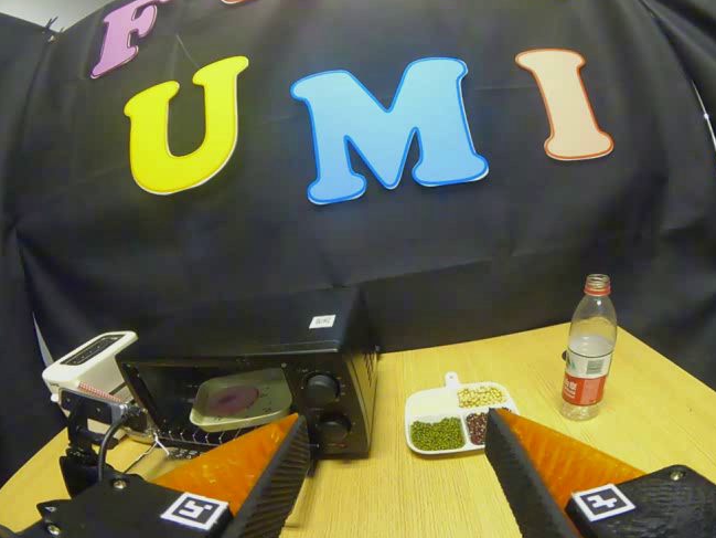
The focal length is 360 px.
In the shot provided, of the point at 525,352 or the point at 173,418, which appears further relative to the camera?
the point at 525,352

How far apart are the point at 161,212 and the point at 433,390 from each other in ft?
2.117

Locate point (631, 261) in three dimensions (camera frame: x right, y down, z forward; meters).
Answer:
(0.559, -0.020, 0.564)

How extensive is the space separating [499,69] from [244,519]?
0.743 meters

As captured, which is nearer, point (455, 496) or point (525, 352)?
point (455, 496)

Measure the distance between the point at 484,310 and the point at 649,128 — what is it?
591 mm

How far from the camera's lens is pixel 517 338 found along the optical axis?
2.090 feet

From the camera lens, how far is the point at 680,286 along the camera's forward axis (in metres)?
0.533

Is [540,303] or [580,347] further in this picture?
[540,303]

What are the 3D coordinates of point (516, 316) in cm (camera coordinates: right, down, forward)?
(30.2, 10.3, 61.7)

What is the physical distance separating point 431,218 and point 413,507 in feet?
1.634

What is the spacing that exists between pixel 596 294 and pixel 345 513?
401mm

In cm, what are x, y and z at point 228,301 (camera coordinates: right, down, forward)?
(-25.2, 6.9, 65.0)

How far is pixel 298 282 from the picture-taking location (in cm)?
64.5

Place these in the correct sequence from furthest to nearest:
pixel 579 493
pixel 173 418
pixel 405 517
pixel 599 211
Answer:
pixel 599 211, pixel 173 418, pixel 405 517, pixel 579 493

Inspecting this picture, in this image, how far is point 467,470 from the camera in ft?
1.136

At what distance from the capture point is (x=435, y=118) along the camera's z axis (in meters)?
0.553

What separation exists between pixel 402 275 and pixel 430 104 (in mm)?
353

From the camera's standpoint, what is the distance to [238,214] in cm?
62.8

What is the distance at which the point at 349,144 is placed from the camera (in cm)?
57.6

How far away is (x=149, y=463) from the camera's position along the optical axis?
0.406 meters

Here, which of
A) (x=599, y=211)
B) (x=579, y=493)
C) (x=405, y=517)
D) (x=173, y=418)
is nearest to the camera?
(x=579, y=493)

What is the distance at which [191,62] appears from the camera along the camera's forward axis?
57.7 cm
